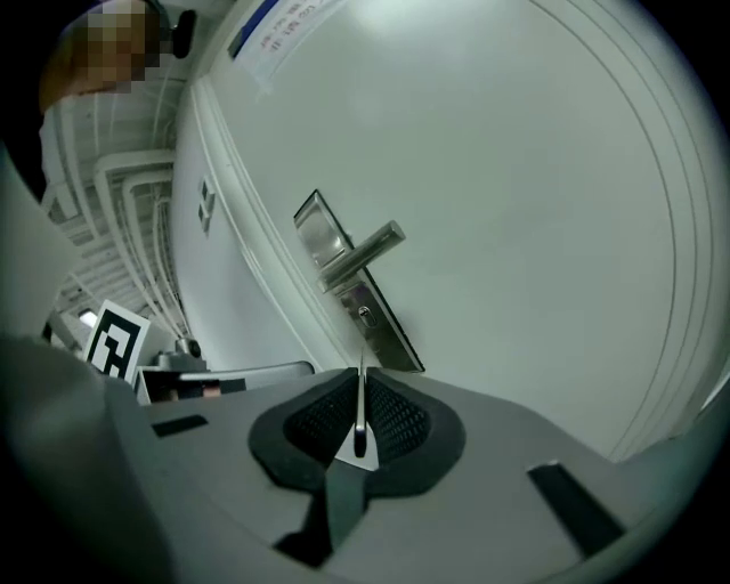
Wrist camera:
The spot at (293, 265) — depth in millimeters?
314 mm.
Please tell me the depth of the spot at (330, 311) as seen from the camera. I need it in millimeters.
313 mm.
Tell me the distance from the camera to the spot at (392, 421). I need it in millimeters.
69 mm.
Is the camera more than 200 mm away from the spot at (265, 315)? True or false?
True.
With the spot at (407, 194) as zero, what's the depth of the spot at (335, 204) in millimeters?
47 mm.
What's the camera's distance to the spot at (462, 224) in millimeters?
165 mm.
